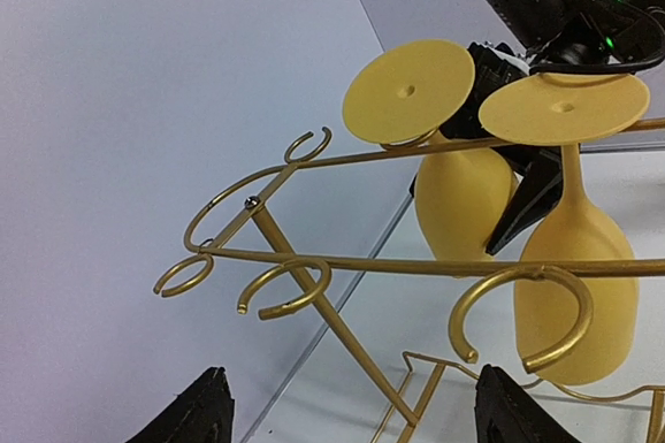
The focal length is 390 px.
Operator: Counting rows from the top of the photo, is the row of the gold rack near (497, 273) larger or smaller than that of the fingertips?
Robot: The row number is smaller for the gold rack near (497, 273).
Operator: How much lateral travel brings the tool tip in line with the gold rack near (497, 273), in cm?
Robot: I'd say 3.7 centimeters to the right.
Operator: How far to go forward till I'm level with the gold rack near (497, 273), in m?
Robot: The gold rack near (497, 273) is 0.016 meters ahead.
